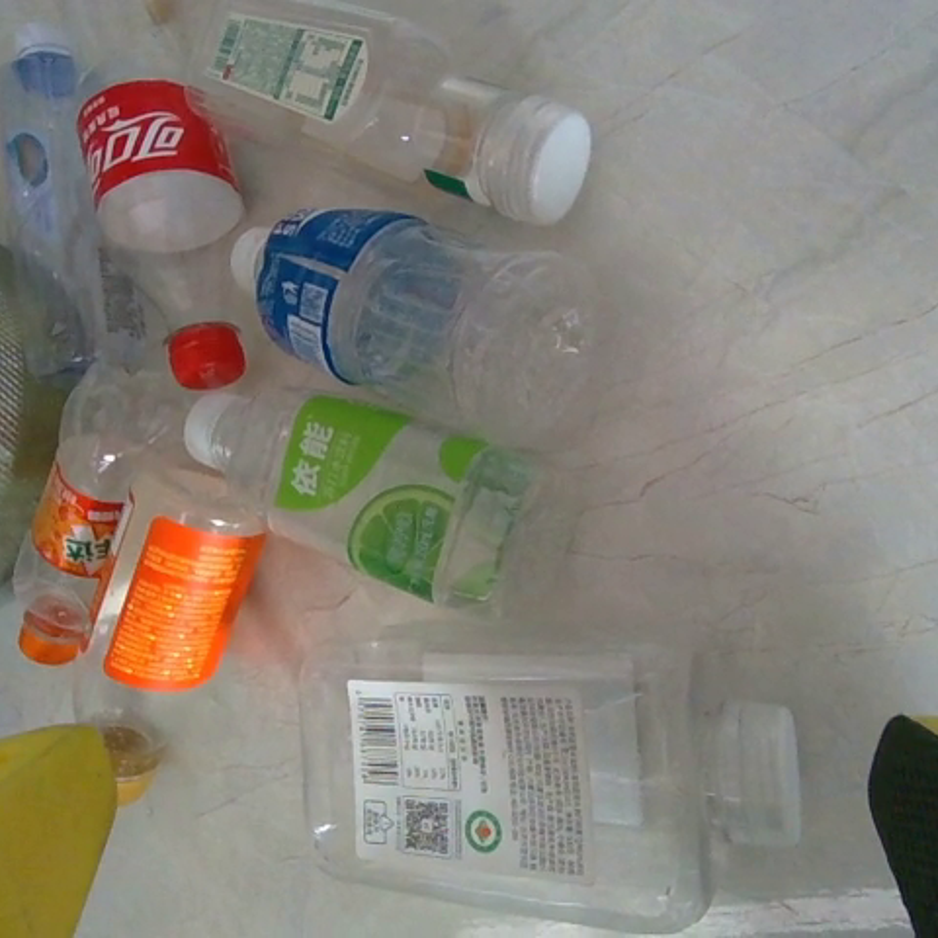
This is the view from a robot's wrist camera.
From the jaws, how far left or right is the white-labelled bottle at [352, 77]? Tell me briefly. 0.047 metres to the left, approximately.
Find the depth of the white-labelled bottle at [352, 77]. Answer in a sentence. It's about 0.269 metres away.
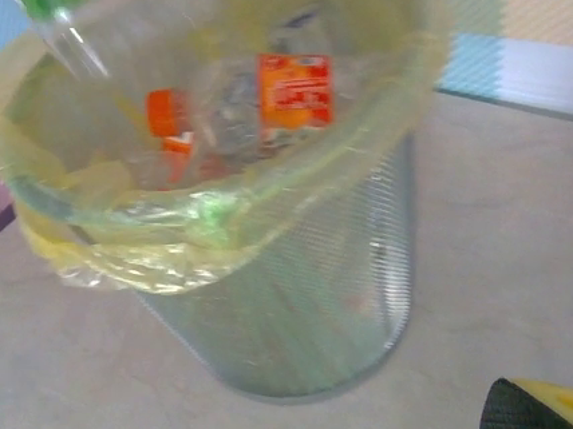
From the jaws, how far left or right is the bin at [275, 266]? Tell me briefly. 0.030 metres to the right, approximately.
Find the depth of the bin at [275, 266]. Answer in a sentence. It's about 0.278 metres away.
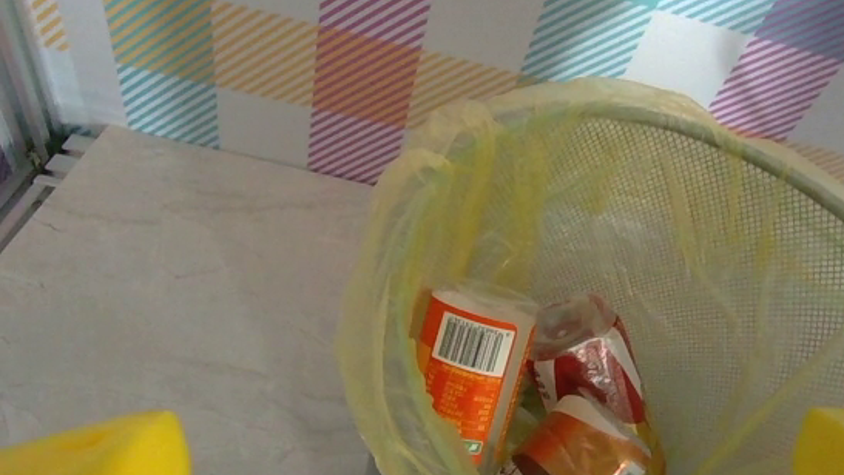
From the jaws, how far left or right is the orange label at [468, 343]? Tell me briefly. 0.009 metres to the left, approximately.
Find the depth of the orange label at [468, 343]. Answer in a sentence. It's about 0.297 metres away.
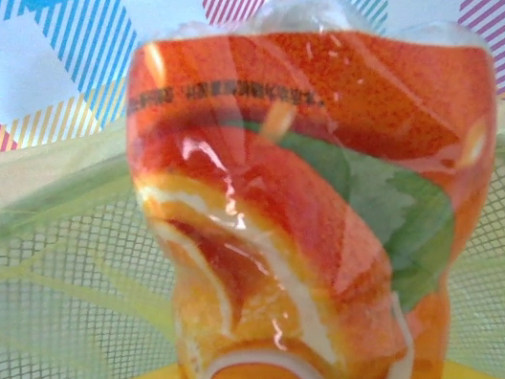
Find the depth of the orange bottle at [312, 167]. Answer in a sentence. It's about 0.058 metres away.
